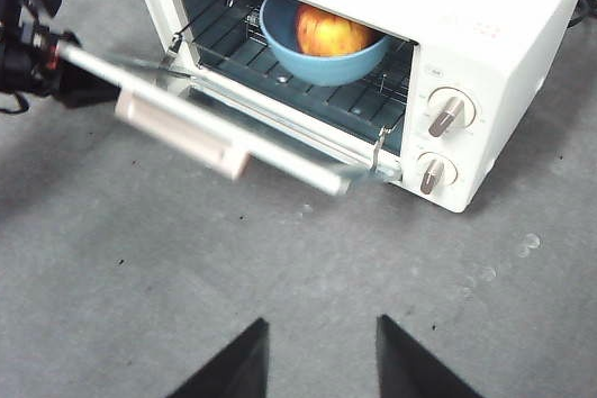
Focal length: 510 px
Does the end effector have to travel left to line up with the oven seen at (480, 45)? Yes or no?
no
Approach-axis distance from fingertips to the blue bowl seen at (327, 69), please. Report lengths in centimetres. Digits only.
33.1
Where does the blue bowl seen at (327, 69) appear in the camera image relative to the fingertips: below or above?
above
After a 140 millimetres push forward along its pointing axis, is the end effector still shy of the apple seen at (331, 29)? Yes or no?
yes
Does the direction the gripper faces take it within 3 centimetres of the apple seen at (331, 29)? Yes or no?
no
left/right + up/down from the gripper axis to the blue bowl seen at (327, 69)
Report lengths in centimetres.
0.6 right / 3.1 up
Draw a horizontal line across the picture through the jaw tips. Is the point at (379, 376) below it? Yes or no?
yes
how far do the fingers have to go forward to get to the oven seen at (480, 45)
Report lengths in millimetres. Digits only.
248
